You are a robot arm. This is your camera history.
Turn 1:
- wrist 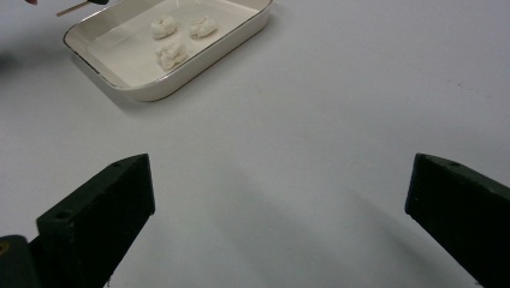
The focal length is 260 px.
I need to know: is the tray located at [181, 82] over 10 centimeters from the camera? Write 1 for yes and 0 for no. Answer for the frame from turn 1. 1
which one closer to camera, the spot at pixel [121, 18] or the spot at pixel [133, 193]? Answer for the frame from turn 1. spot at pixel [133, 193]
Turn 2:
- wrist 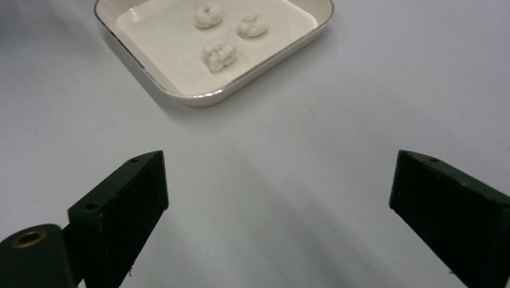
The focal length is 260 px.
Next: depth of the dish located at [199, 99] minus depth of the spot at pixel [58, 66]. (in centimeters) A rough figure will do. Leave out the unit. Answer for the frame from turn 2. -4
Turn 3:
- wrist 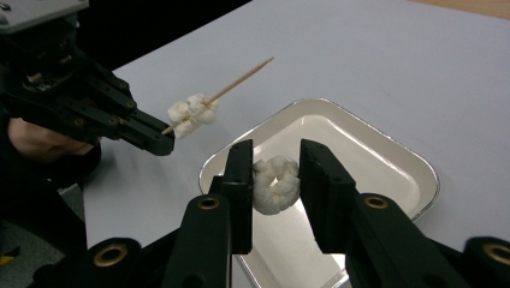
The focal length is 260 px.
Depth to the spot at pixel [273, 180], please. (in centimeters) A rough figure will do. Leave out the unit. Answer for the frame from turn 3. 9
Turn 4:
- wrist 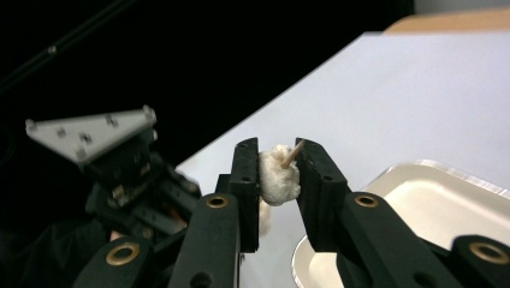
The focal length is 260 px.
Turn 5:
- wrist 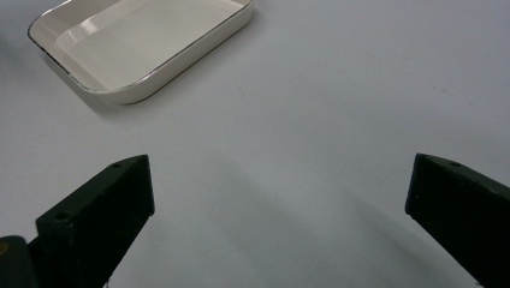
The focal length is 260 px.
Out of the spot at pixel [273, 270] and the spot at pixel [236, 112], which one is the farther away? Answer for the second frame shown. spot at pixel [236, 112]
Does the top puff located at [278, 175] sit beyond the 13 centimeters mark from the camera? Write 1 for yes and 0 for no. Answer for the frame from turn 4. 0
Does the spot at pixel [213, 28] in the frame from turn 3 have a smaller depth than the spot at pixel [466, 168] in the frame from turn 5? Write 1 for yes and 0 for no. 0
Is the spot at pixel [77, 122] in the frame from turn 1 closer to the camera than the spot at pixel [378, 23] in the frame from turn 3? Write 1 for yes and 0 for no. 1
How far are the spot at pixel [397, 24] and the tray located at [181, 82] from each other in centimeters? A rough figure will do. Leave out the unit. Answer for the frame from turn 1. 17
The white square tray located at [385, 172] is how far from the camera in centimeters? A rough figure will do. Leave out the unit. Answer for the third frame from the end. 21
